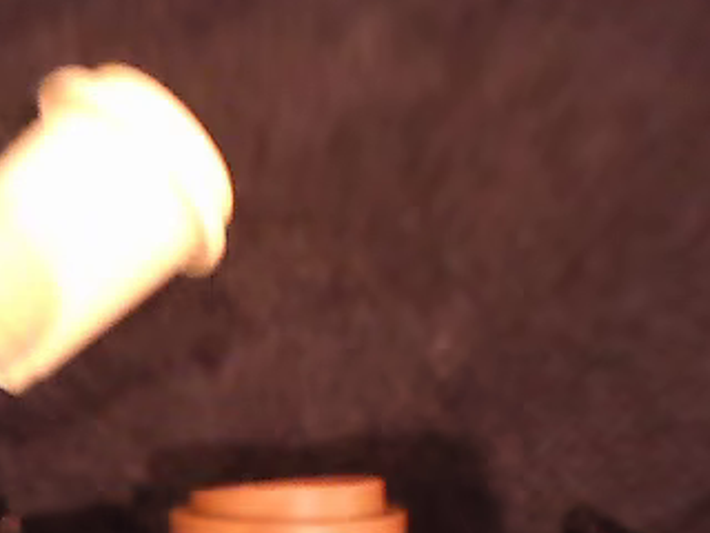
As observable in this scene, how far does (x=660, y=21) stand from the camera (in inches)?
9.37

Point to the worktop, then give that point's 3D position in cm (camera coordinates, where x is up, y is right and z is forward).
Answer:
(595, 178), at (1.7, 4.7, 20.6)

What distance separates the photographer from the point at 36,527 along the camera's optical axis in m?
0.138

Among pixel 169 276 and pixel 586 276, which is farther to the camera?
pixel 586 276

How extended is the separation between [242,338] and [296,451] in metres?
0.021

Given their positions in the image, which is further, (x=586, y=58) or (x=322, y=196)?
(x=586, y=58)

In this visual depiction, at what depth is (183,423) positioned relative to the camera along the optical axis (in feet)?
0.503

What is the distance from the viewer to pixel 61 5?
19.1cm

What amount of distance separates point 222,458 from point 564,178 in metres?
0.093

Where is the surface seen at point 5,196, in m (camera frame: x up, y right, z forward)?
(0.010, -0.050, 0.140)

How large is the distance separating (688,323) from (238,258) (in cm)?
8.5

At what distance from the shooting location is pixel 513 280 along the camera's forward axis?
18.6 centimetres

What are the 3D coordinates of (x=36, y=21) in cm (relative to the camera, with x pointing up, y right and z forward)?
(4.6, -6.0, 18.7)

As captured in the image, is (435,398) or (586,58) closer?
(435,398)

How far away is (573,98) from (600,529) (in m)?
0.117

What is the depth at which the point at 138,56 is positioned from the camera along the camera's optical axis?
0.189 meters

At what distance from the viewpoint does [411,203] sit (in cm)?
18.9

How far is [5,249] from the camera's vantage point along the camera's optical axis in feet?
0.446
